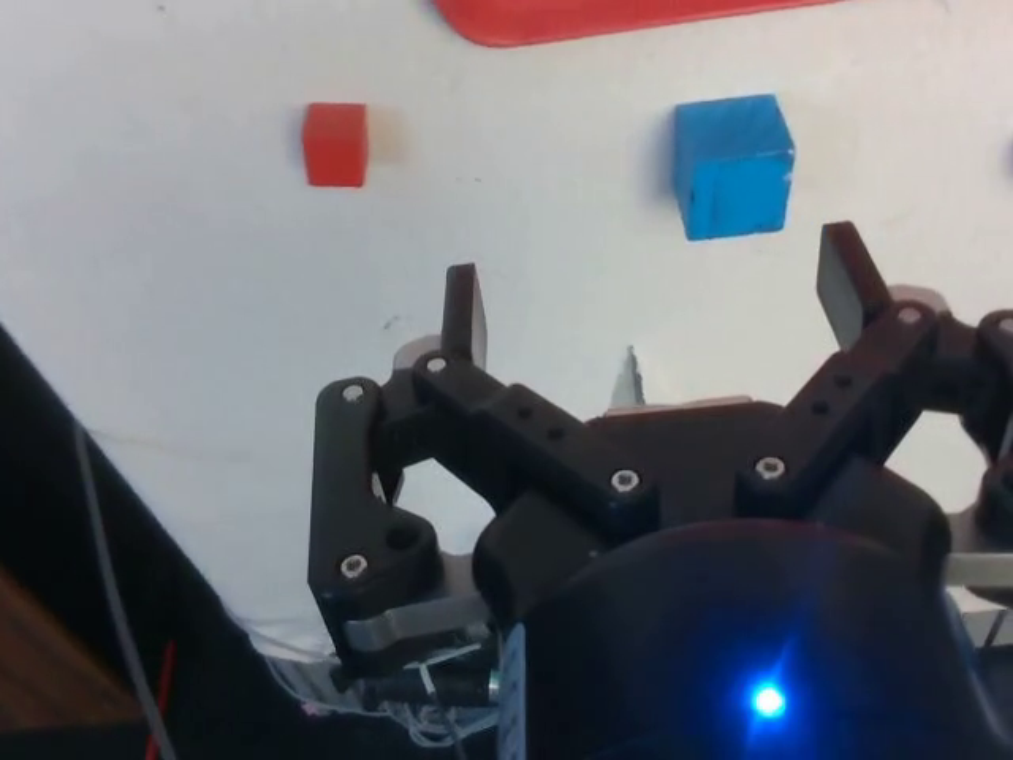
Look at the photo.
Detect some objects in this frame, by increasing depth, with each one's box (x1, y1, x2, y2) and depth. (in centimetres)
1. blue cube: [674, 95, 795, 241]; 45.3 cm
2. red cube: [302, 103, 369, 187]; 46.2 cm

